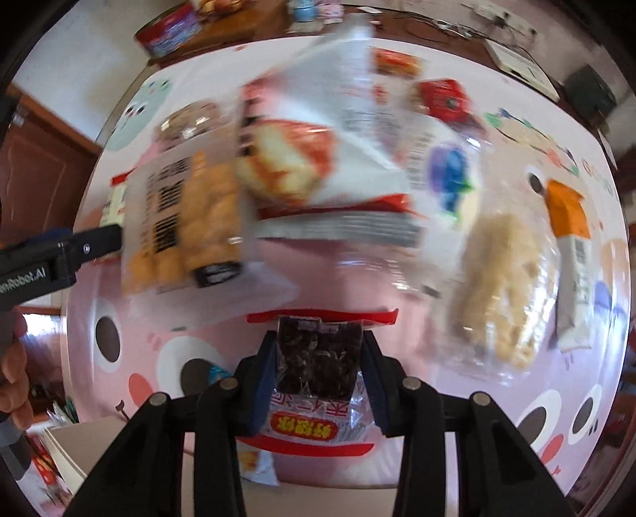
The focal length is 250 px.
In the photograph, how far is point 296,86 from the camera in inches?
2.93

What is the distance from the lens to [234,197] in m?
0.103

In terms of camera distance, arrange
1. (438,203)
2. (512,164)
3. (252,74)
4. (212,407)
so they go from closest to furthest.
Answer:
(212,407)
(438,203)
(512,164)
(252,74)

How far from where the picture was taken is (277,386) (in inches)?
4.29

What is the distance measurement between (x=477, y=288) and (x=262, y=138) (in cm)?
12.5

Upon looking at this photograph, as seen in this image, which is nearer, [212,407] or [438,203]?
[212,407]

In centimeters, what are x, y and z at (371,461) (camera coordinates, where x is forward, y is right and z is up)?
(11.9, 3.4, -11.9)

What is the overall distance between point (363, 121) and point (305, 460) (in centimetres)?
18.6

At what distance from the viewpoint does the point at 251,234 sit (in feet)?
0.334

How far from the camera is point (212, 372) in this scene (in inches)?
5.33

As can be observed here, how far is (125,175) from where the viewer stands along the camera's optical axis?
15.2cm

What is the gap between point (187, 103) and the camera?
0.550ft

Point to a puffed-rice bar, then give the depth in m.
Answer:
(501, 290), 0.096 m

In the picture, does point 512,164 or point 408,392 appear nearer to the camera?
point 408,392

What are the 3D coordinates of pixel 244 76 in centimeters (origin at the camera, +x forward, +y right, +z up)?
(16.4, -6.9, 18.3)

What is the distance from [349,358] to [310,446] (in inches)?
2.21

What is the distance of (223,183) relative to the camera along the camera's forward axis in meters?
0.104

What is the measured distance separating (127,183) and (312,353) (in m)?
0.159

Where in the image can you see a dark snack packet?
(318,358)
